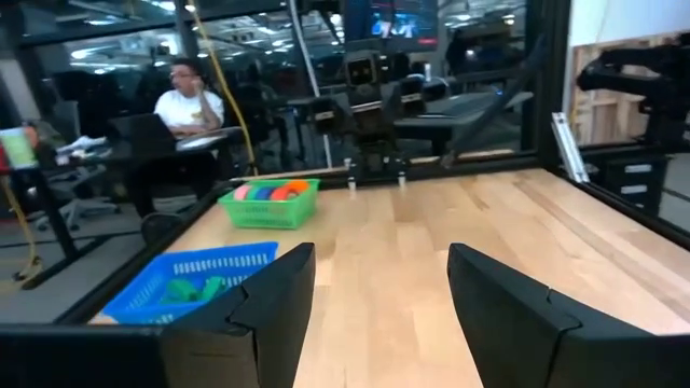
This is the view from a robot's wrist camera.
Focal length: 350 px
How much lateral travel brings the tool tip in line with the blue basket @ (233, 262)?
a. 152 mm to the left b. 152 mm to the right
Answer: a.
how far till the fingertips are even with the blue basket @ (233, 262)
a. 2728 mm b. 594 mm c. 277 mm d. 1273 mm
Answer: c.
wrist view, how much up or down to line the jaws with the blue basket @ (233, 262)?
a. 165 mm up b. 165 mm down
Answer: b.
